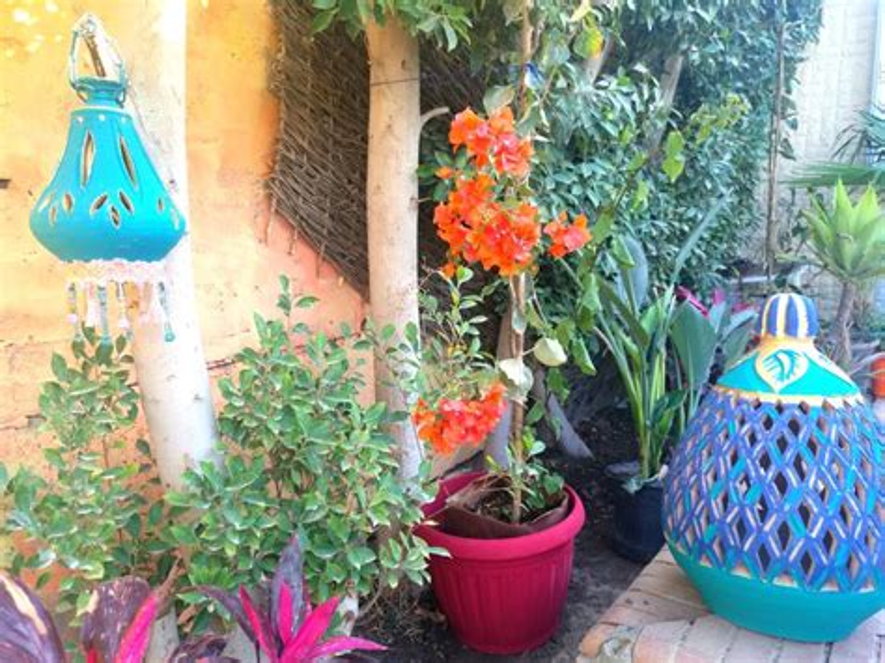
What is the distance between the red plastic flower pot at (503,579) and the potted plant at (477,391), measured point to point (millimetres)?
417 mm
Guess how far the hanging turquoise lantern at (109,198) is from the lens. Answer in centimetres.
130.2 cm
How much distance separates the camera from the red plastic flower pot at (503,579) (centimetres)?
194.5 cm
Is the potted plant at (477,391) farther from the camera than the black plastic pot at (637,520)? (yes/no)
no
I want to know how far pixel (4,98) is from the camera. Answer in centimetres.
156.1 cm
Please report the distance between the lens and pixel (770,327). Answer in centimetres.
150.5 cm
